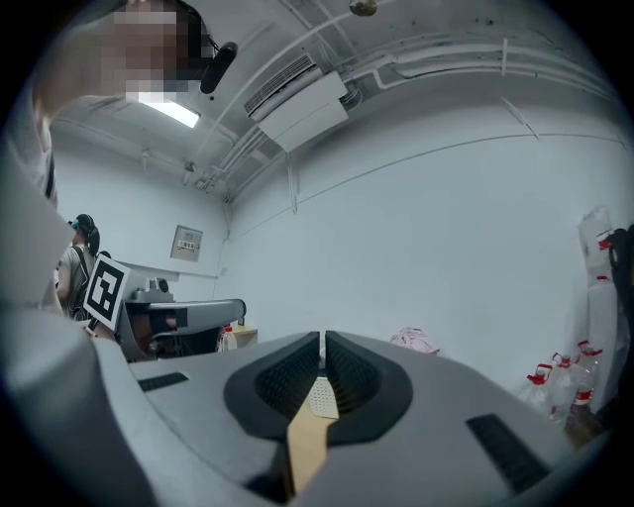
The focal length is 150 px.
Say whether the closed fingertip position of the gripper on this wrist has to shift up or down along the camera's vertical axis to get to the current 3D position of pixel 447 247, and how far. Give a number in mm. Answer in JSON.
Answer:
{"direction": "up", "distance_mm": 97}

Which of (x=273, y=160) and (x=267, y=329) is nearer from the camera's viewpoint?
(x=267, y=329)

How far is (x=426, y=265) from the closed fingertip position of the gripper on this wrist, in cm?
105.7

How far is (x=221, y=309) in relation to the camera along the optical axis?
0.487 feet

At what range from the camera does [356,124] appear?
1.466m

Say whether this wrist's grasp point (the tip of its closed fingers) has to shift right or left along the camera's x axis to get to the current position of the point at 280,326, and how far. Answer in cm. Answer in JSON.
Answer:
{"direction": "left", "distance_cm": 40.1}

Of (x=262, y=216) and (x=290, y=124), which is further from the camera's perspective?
(x=262, y=216)

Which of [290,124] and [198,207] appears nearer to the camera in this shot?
[290,124]

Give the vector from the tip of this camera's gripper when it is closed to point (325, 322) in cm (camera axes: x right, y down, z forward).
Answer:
(5.9, 53.0, 109.6)

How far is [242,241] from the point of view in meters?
2.275

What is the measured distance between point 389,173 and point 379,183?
127 mm

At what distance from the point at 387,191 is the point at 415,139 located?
0.639 m

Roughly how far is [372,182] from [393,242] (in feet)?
1.899

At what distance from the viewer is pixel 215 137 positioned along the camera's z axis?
5.251 feet

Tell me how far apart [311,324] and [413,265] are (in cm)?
96.8

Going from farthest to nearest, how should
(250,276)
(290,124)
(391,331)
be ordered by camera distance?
(250,276) > (290,124) > (391,331)

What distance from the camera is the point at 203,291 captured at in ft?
6.956

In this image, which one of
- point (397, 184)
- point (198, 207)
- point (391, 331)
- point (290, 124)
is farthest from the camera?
point (198, 207)

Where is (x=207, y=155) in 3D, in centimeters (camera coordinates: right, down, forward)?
(-181.7, -159.2, 183.9)

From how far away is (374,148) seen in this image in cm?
126.3

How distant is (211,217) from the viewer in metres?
2.447

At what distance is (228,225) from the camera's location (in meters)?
2.740

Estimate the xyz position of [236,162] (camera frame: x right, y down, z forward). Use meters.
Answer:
(-1.331, -1.458, 2.003)

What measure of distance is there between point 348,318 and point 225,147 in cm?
283.2

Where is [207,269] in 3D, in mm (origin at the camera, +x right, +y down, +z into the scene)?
(-1942, 281, 2242)

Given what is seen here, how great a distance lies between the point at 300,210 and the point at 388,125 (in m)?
1.365

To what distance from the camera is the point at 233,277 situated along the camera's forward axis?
222.8cm
